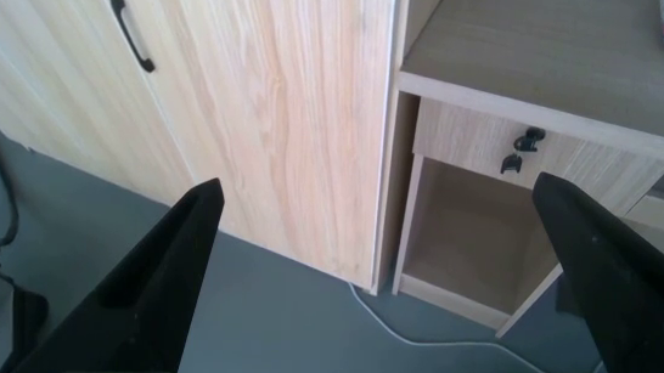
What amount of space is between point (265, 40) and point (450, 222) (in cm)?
67.0

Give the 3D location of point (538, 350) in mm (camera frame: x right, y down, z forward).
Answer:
(494, 392, 945)

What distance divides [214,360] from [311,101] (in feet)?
2.23

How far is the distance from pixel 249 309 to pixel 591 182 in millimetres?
797

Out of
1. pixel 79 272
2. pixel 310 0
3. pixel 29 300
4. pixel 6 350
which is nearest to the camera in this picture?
pixel 310 0

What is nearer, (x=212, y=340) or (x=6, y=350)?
(x=6, y=350)

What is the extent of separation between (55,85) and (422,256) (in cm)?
87.4

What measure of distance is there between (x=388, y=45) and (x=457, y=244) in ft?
2.08

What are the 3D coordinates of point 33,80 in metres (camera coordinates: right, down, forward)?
(-0.632, -0.223, 0.892)

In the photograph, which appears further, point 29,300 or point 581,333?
point 581,333

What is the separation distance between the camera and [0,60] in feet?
2.92

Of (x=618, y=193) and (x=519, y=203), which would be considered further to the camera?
(x=519, y=203)

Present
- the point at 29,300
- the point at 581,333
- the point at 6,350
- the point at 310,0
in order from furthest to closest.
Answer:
the point at 581,333
the point at 29,300
the point at 6,350
the point at 310,0

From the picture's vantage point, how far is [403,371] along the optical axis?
92.0 centimetres

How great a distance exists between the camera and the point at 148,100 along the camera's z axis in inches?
29.30

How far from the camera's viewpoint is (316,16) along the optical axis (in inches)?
18.73

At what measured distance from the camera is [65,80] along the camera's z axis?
82.8 centimetres

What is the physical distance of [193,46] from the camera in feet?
1.95

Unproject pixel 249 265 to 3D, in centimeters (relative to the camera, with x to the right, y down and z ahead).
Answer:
(-21.7, 21.3, 108.7)

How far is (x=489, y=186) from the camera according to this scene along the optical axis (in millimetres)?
1072

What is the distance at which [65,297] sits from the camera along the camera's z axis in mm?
1028

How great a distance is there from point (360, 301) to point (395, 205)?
37.5 cm

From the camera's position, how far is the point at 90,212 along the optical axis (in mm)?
1181
